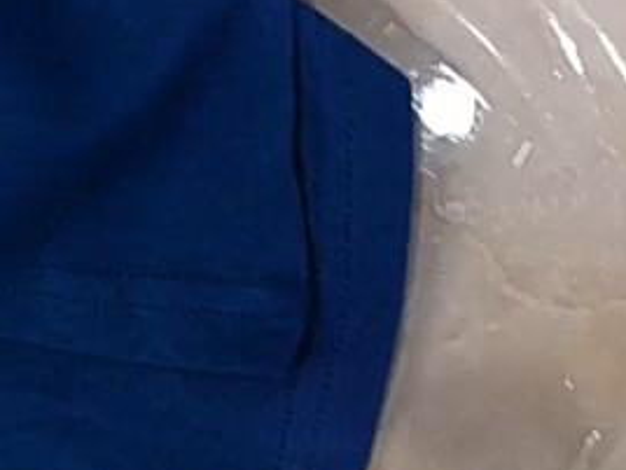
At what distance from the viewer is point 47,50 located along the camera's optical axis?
142 mm

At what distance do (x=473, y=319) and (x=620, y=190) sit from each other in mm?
39

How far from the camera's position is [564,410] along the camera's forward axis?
150 millimetres

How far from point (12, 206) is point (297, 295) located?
6.0 centimetres

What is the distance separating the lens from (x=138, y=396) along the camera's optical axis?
0.164 m

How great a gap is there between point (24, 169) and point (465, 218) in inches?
3.43

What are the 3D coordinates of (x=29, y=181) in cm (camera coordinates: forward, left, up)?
(14.8, 5.5, 1.0)

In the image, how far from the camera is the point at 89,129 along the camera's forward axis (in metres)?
0.143

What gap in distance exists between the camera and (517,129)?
15.5 centimetres

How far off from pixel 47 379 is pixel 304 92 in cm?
8.5

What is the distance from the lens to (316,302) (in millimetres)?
155

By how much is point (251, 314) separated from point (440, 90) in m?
0.059

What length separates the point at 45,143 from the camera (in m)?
0.143

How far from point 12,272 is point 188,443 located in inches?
2.05

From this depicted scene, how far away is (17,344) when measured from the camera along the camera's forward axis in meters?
0.170

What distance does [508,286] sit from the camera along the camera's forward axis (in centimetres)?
15.4

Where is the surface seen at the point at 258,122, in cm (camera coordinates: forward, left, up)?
(14.7, 1.0, 2.1)

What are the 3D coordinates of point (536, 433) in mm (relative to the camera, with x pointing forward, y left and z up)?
(151, -45, -39)
